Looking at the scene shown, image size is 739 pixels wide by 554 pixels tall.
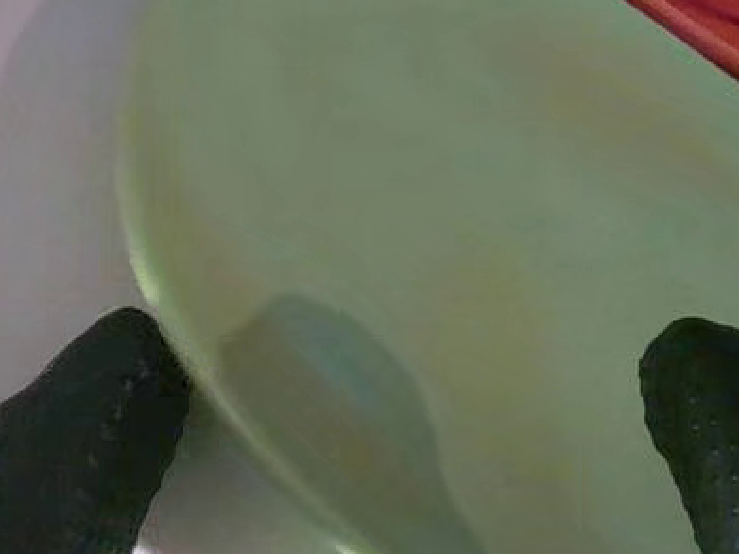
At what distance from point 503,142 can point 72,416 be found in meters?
0.12

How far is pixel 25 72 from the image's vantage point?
5.19 inches

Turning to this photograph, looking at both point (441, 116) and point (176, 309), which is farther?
point (441, 116)

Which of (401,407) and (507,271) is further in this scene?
(507,271)

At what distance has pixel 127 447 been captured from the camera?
76 millimetres

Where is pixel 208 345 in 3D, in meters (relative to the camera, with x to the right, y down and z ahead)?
(-0.020, 0.009, 0.092)

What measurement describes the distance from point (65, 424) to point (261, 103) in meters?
0.08

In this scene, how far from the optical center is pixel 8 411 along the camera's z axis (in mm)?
70

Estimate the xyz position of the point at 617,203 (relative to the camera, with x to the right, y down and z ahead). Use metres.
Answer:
(0.057, -0.017, 0.177)

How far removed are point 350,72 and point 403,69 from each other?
2.1cm

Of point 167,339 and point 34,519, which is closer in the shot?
point 34,519

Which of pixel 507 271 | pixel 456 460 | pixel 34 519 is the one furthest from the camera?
pixel 507 271

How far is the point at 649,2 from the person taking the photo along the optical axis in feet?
0.85

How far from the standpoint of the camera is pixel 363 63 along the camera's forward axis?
0.16 metres

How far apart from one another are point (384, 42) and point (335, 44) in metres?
0.02

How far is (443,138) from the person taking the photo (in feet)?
0.52

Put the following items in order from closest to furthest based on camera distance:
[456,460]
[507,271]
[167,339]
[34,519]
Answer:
1. [34,519]
2. [167,339]
3. [456,460]
4. [507,271]

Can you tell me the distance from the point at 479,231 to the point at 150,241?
0.07 metres

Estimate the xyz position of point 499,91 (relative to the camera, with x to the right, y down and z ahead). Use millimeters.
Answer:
(32, -46, 191)

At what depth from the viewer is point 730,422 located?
80 millimetres

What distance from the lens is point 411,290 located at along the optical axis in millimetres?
125

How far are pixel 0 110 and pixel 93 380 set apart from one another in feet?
0.23

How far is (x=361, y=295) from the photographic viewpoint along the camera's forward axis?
118 mm
